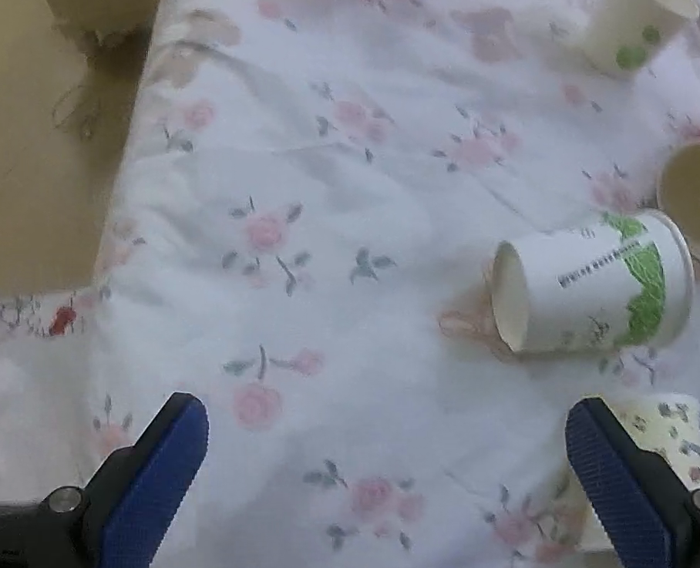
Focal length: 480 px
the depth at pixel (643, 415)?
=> 17.2 cm
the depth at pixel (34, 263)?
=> 71.7 cm
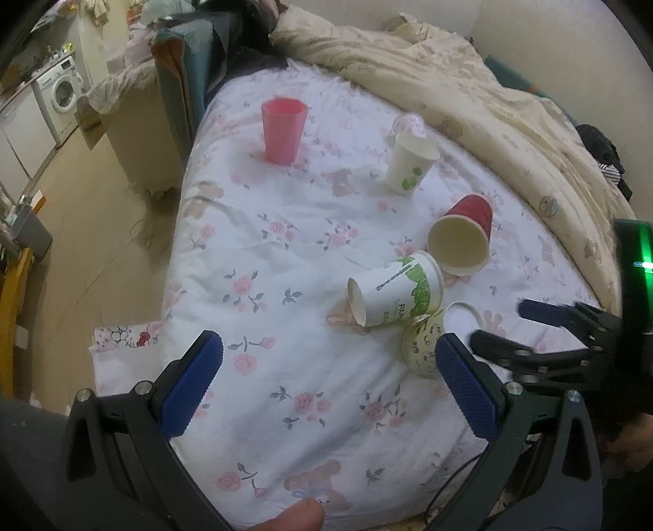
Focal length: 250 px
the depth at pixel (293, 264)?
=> 27.8 cm
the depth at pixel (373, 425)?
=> 19.8 cm
